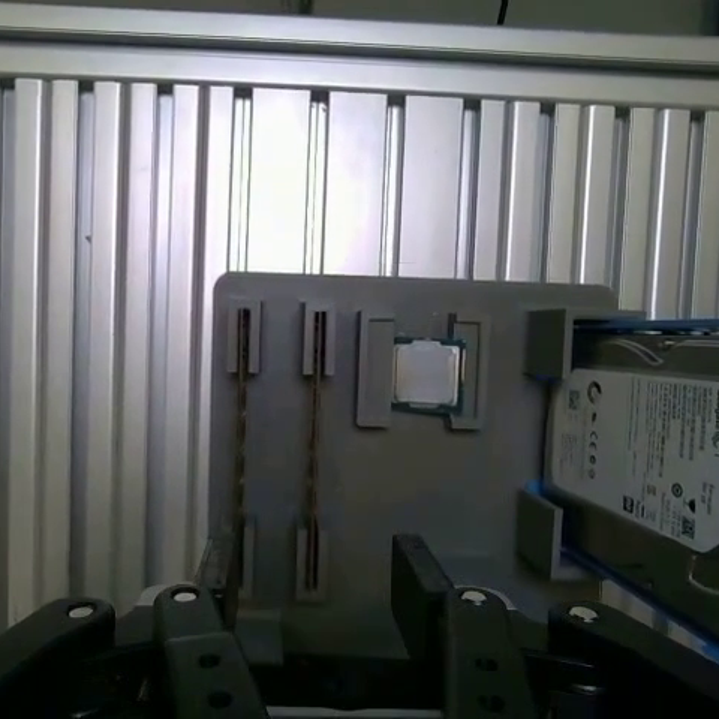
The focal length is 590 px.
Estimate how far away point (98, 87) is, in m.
0.297
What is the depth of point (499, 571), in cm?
30.7
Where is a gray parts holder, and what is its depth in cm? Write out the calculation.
Location: (438, 478)
Edges: (210, 461), (540, 472)
Size in pixels = sqrt((540 - 210)^2 + (472 - 461)^2) = 330 px
True size ≈ 17.0 cm
Distance = focal length * true size / size in pixels = 590 * 17.0 / 330 = 30.4 cm
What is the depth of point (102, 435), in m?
0.307
